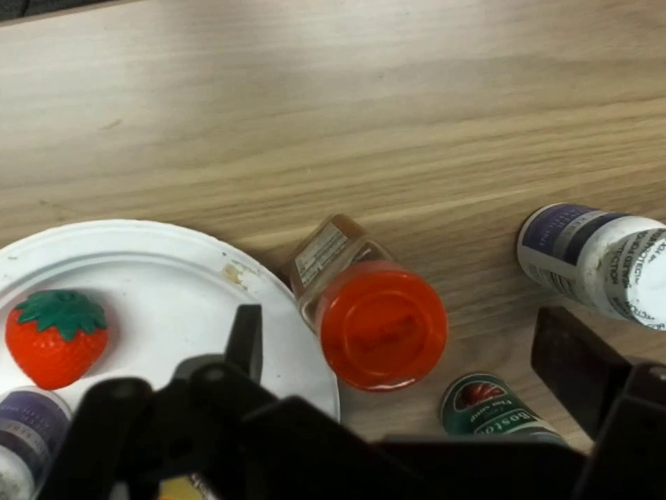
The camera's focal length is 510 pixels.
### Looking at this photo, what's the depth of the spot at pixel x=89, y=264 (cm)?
24.2

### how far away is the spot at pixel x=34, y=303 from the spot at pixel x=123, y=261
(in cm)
4.3

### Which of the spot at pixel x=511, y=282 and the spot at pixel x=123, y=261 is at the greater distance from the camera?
spot at pixel x=511, y=282

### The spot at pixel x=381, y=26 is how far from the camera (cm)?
25.4

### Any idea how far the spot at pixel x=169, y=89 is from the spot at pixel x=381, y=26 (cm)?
10.9

